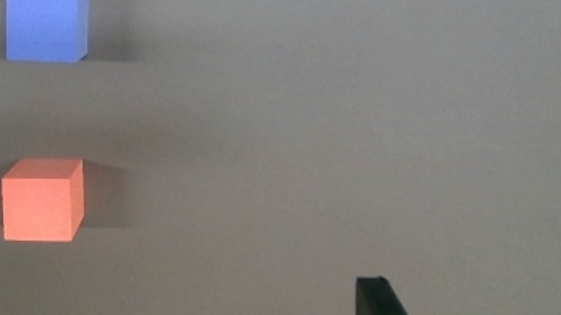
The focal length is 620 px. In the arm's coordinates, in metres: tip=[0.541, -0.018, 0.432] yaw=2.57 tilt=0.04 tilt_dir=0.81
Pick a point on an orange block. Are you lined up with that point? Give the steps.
Orange block: at (41, 201)
Where the gripper would land: (203, 60)
Offset right in the picture ~ -0.147 m
Offset up in the picture ~ -0.119 m
Picture right, in the arm's axes = (cos(yaw), sin(yaw)) = (cos(2.57), sin(2.57)) = (-0.841, 0.541)
Picture up, in the arm's axes = (-sin(yaw), cos(yaw)) = (-0.541, -0.841)
Move = offset right * picture right + offset up * picture up = -0.147 * (-0.841, 0.541) + (-0.119) * (-0.541, -0.841) = (0.188, 0.021) m
New position = tip + move = (0.541, -0.018) + (0.188, 0.021) = (0.729, 0.003) m
Length of the move = sqrt(0.188**2 + 0.021**2) = 0.189 m
Lined up (within 0.02 m)? 0.189 >= 0.02, so no
